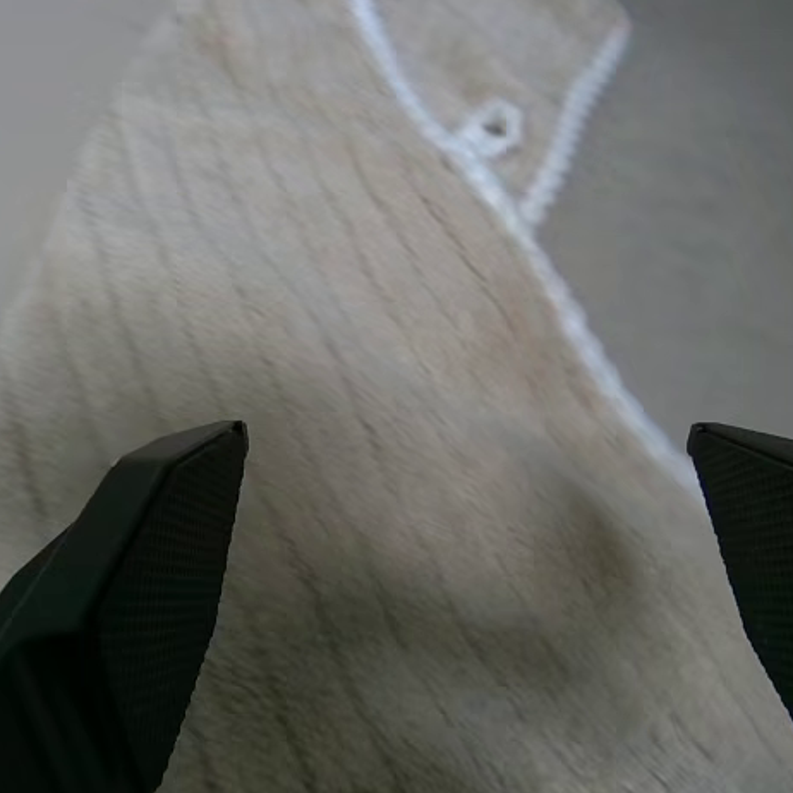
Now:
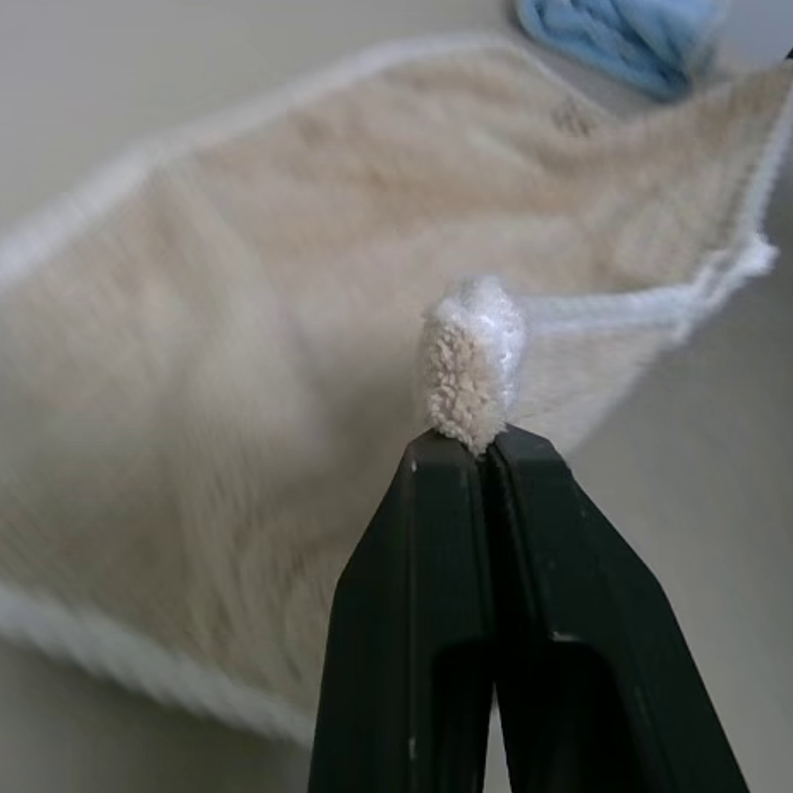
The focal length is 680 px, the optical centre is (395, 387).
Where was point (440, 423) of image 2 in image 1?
moved
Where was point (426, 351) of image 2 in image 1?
moved
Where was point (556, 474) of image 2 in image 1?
on the gripper
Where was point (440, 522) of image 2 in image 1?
on the gripper
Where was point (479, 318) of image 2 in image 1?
moved
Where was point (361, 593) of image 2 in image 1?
on the gripper
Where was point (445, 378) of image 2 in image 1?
moved
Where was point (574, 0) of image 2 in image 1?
out of view
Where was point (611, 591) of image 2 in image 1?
on the gripper
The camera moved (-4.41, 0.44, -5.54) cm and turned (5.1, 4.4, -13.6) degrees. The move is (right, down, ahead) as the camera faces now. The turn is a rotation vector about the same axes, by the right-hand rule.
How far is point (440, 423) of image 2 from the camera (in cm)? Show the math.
Same point in image 1: it moved, so can't triangulate
Depth ≈ 8.7 cm
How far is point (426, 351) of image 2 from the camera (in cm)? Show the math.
Same point in image 1: it moved, so can't triangulate
Depth ≈ 9.0 cm
